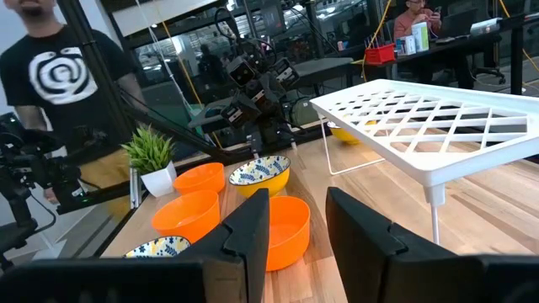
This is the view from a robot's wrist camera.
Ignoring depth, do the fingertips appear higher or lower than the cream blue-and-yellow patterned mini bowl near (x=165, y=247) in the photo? higher
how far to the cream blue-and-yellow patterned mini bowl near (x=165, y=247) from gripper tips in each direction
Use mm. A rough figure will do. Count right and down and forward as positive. (-166, 203, 216)
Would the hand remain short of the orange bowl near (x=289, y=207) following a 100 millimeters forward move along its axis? yes
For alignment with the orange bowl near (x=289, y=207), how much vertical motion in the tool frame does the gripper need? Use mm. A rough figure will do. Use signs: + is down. 168
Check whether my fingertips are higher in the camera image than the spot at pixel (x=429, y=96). no
